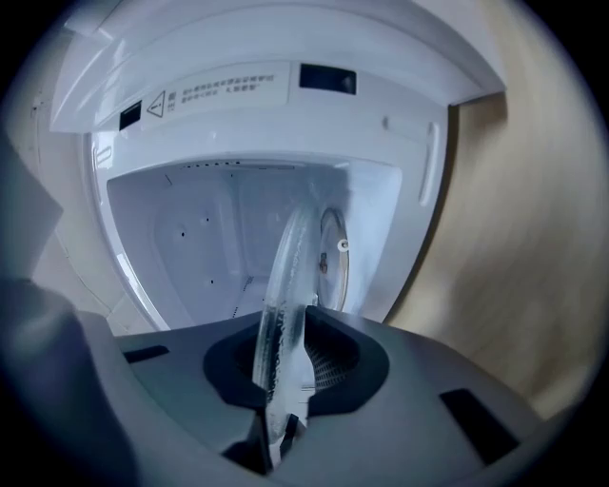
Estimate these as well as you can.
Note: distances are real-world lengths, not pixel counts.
**The point at (412, 168) and the point at (181, 225): distance?**
244 millimetres

**The point at (269, 197) and the point at (353, 239): distance?**
221 millimetres

**The point at (396, 321) and the point at (372, 159): distance?**
133 millimetres

**How far from the camera would you say the point at (181, 225) is?**
159 millimetres

**Tell me the distance from the viewpoint to the point at (353, 239).**
124 millimetres

**Depth to the point at (372, 159), please.**
54 millimetres

**From this vantage point, how far off is the point at (402, 243)?**
73 millimetres

